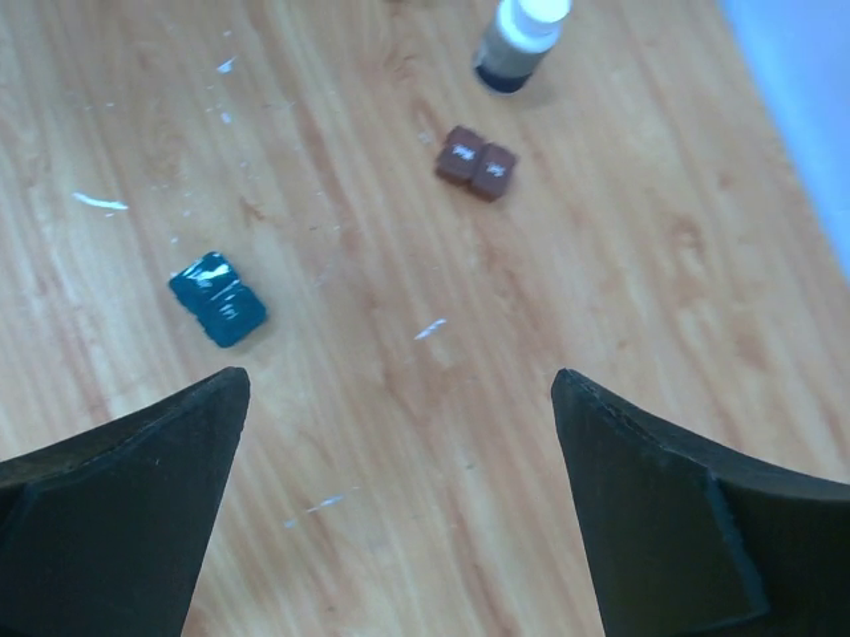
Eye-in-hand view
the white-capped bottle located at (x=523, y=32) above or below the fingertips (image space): above
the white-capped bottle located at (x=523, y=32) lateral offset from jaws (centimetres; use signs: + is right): +8.1
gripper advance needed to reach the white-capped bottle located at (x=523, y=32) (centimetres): 31.6
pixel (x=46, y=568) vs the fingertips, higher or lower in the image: lower
